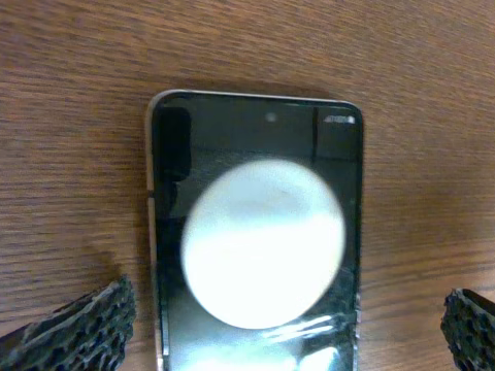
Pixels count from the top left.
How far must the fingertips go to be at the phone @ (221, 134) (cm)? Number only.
5.4
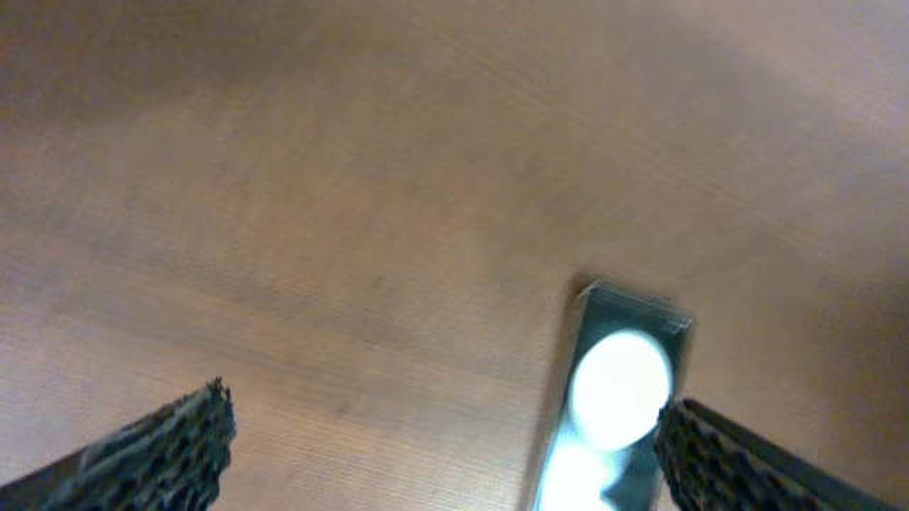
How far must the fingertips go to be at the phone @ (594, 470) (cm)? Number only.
17.5
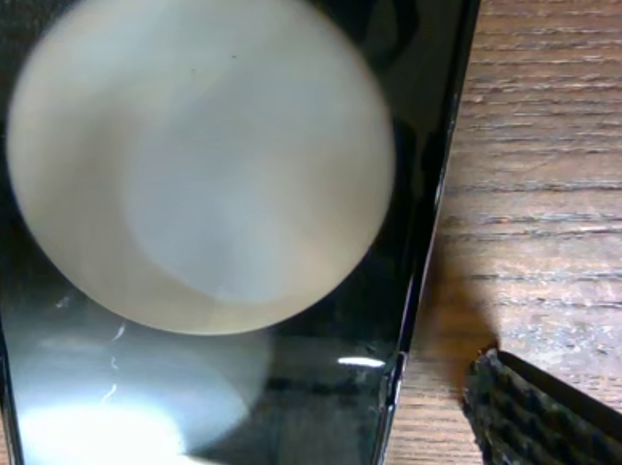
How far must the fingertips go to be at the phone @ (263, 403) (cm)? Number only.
1.0
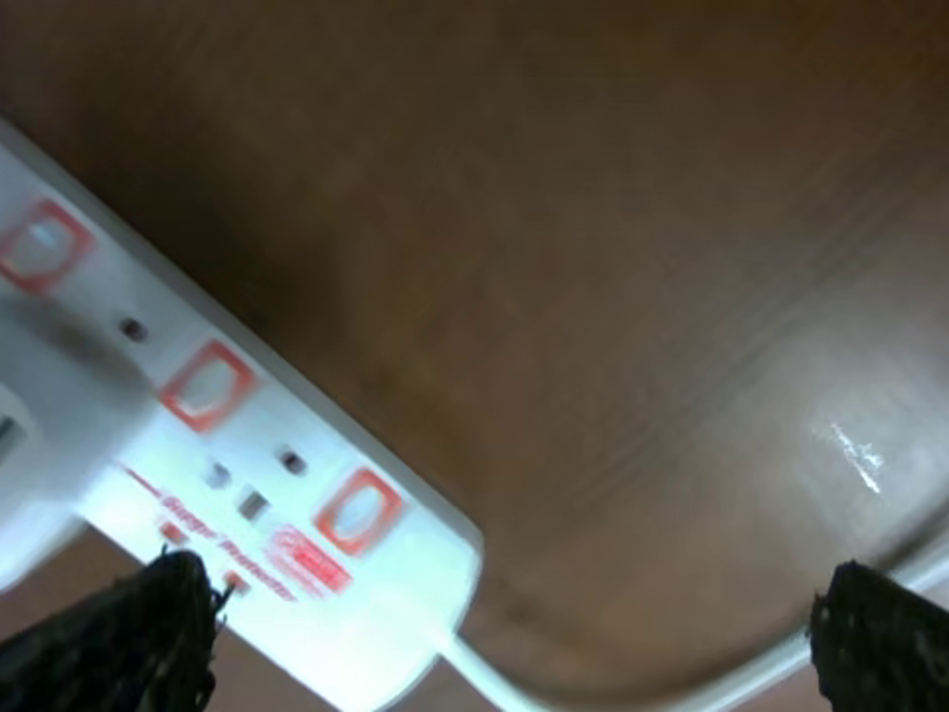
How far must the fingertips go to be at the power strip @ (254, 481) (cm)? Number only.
11.3
